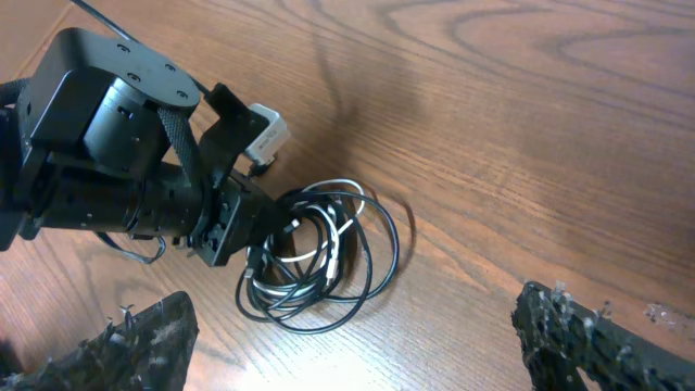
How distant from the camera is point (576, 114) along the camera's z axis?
317mm

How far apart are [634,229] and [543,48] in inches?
7.51

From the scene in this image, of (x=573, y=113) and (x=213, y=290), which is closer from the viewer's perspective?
(x=573, y=113)

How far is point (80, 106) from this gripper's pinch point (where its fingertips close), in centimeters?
17.3

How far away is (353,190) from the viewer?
0.370 m

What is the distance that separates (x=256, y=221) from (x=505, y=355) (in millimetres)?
227

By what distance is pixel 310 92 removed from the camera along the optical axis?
43.6cm

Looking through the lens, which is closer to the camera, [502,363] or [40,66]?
[40,66]

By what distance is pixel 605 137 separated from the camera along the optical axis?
30.2 cm

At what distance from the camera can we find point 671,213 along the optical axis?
0.269 metres

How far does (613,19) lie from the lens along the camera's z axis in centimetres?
33.3

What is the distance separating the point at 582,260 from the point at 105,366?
0.319m

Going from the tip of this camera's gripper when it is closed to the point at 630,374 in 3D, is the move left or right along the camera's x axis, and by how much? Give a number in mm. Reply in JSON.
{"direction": "right", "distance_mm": 48}

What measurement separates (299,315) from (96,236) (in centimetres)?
34.0

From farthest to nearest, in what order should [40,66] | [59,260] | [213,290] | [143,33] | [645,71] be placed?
[143,33] → [59,260] → [213,290] → [645,71] → [40,66]

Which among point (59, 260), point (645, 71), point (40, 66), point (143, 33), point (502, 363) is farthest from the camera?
point (143, 33)

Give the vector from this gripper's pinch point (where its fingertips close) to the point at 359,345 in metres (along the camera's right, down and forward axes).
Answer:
(0.014, 0.103, 0.223)

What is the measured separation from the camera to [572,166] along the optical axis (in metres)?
0.304

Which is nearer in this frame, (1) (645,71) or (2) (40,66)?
(2) (40,66)

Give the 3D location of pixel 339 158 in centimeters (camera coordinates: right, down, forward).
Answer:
(-0.5, -4.0, 39.0)

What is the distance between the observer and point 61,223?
0.203 metres

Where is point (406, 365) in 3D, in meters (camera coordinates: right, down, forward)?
(0.053, 0.146, 0.299)

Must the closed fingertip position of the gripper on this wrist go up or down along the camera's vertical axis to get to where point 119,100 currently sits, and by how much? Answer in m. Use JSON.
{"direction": "up", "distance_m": 0.083}

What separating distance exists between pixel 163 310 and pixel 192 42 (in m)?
0.575

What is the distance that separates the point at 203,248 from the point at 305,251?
0.368ft

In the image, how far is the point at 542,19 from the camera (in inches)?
14.14

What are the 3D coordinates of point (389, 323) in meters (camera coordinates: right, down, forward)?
(0.040, 0.116, 0.316)
